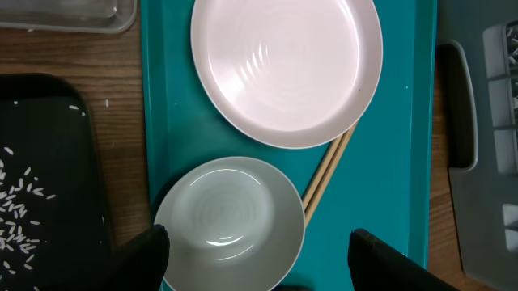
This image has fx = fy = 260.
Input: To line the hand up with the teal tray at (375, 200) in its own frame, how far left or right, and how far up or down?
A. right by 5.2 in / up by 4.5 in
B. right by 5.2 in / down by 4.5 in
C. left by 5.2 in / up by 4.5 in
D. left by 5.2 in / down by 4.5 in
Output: B. right by 5.2 in / down by 4.5 in
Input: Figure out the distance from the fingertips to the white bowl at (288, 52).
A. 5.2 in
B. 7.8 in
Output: B. 7.8 in
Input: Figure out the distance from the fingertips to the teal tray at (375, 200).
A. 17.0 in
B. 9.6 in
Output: B. 9.6 in
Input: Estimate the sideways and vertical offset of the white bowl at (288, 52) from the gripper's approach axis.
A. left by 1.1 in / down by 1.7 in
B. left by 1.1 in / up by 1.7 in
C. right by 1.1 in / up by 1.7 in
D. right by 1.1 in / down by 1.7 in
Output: C. right by 1.1 in / up by 1.7 in
